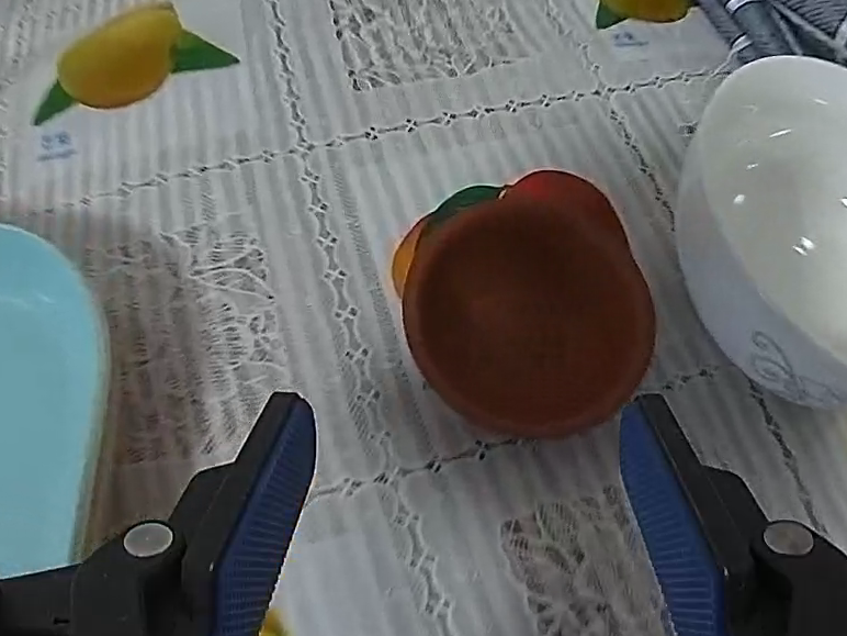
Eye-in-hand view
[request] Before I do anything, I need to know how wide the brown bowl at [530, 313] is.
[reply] approximately 7.1 centimeters
